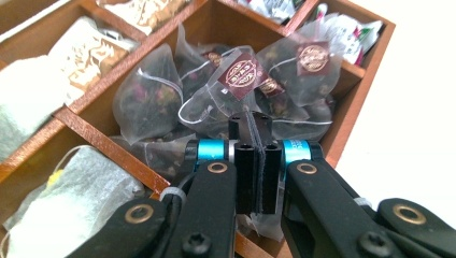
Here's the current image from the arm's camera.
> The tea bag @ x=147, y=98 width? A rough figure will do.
It's about 40 mm across.
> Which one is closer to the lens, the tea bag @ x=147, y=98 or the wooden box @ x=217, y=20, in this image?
The tea bag is nearer the lens.
